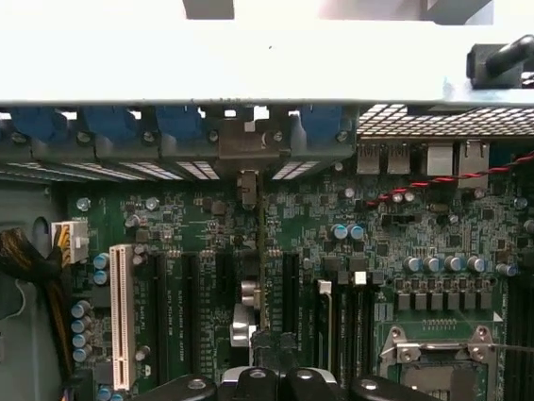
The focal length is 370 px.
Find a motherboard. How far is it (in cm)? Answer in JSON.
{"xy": [384, 285], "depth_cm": 23.1}
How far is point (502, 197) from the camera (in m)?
0.230
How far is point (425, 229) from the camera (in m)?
0.230
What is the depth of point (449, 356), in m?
0.233
